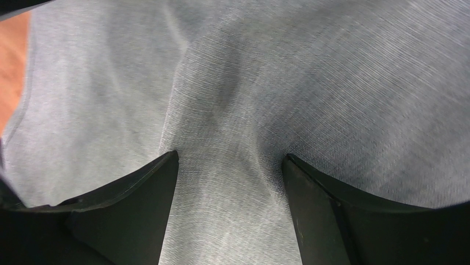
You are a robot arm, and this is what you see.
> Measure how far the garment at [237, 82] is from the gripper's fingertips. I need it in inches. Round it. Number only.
2
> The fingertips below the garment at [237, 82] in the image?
yes
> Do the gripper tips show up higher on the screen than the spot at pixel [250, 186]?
yes
